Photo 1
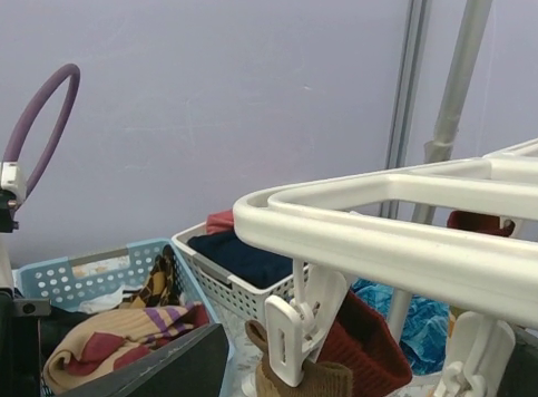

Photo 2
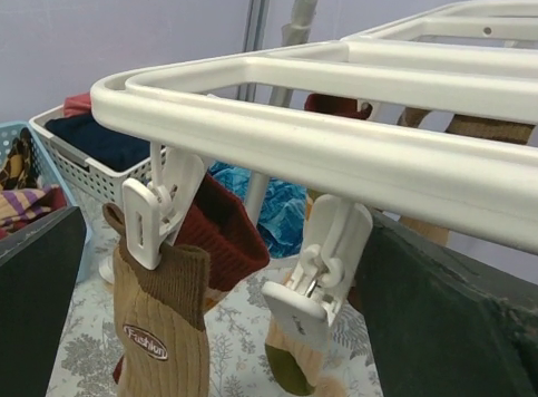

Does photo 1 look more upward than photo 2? yes
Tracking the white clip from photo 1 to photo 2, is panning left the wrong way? no
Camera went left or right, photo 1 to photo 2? right
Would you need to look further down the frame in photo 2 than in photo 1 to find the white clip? no
